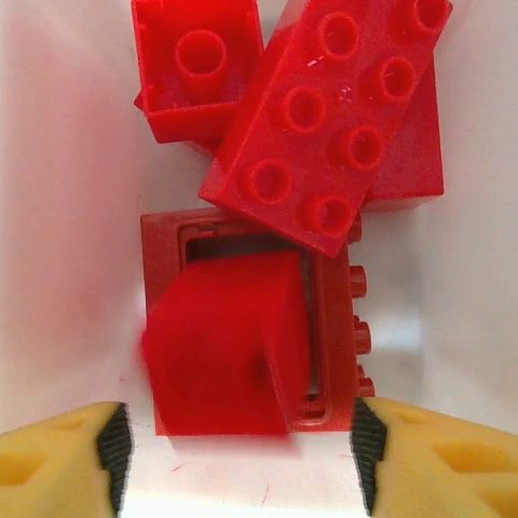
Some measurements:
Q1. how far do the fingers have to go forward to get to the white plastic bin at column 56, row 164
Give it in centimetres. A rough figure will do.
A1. Around 4cm forward.

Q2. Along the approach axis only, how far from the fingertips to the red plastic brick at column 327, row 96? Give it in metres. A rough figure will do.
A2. Around 0.03m forward.

